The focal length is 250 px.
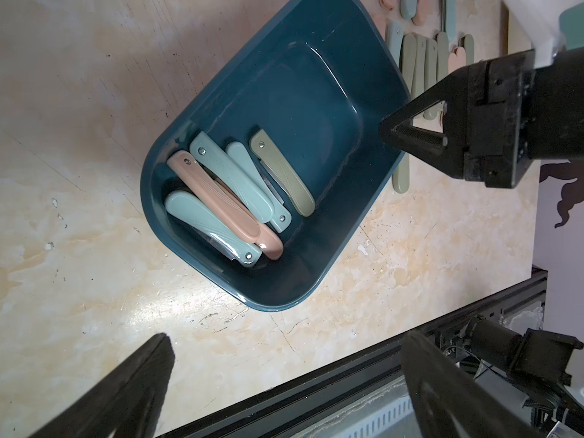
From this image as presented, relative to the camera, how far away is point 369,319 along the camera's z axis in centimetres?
34.8

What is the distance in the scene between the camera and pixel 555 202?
1.978ft

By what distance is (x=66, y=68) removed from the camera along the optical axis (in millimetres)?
168

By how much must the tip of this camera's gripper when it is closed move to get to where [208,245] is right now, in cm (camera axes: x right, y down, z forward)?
(-7.1, -2.6, 12.2)

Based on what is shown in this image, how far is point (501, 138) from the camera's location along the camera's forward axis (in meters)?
0.15

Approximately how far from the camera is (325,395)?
0.32 meters

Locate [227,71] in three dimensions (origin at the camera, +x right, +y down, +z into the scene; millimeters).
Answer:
(-42, -91, 157)

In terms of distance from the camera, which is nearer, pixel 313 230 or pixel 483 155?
pixel 483 155

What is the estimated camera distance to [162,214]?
169mm

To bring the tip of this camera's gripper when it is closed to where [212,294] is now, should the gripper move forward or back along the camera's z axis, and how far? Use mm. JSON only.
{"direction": "forward", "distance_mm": 143}

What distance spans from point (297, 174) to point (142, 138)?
0.467 ft

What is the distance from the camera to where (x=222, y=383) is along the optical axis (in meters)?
0.25

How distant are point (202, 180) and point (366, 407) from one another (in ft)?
1.19

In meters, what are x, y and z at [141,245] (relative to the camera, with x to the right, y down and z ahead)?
(-0.128, 0.021, 0.205)

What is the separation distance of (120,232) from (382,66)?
0.27 m

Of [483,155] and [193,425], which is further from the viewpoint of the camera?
[193,425]

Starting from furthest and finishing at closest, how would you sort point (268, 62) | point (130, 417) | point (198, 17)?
point (268, 62) > point (198, 17) > point (130, 417)

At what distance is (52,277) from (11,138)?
0.10 m

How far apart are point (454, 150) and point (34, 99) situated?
0.30m

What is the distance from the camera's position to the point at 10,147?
0.16 m

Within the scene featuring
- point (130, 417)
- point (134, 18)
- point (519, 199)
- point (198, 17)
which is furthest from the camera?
point (519, 199)

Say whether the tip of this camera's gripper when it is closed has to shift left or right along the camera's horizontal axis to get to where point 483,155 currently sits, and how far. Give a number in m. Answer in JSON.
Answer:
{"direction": "right", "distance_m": 0.126}

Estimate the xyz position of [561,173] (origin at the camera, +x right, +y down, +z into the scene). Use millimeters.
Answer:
(621, -99, 588)

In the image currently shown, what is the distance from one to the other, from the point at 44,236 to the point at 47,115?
3.23 inches

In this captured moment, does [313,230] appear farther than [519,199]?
No

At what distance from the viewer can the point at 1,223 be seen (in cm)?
16.3

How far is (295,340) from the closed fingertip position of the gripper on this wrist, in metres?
0.21
